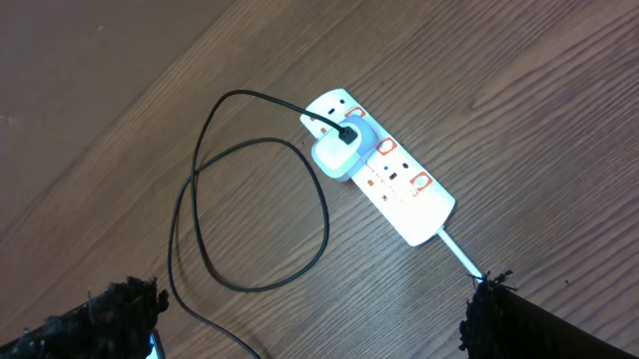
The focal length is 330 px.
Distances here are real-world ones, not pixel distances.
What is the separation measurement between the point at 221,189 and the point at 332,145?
0.192m

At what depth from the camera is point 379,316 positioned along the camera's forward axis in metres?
0.348

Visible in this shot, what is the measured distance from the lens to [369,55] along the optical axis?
1.358 feet

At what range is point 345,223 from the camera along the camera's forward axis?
1.249 feet

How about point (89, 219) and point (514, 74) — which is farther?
point (89, 219)

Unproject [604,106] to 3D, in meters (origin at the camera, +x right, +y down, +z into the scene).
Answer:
(0.284, -0.071, 0.316)

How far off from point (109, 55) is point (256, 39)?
0.216m

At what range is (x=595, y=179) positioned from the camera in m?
0.307

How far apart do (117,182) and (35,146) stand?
0.140 metres

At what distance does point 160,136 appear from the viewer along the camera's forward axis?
0.512 metres

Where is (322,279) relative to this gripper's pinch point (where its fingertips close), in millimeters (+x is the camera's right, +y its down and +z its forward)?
(8, 84, 282)

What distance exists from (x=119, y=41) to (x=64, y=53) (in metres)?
0.070

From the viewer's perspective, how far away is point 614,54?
0.322 meters

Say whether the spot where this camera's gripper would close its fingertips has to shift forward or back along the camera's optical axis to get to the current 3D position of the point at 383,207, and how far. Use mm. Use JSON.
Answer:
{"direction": "forward", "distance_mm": 251}

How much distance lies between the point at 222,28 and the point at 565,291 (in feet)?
1.824

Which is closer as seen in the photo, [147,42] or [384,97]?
[384,97]

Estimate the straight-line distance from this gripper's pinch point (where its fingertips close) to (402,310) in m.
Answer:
0.284

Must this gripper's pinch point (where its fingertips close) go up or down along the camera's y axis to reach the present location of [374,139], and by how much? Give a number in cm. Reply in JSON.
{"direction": "up", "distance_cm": 7.6}

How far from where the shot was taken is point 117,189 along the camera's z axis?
520mm

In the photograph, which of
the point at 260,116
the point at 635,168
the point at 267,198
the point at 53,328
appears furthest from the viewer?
the point at 260,116

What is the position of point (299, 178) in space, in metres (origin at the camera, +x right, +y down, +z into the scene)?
(-0.022, 0.000, 0.414)

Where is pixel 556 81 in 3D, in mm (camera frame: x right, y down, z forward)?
(250, -101, 334)

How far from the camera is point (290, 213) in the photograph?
0.408 m

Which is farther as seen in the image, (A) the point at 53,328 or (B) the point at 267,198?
(B) the point at 267,198

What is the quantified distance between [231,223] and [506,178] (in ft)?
1.090

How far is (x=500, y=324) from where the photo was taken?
0.267 ft

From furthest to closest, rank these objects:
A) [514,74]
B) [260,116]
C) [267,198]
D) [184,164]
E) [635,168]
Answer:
1. [184,164]
2. [260,116]
3. [267,198]
4. [514,74]
5. [635,168]
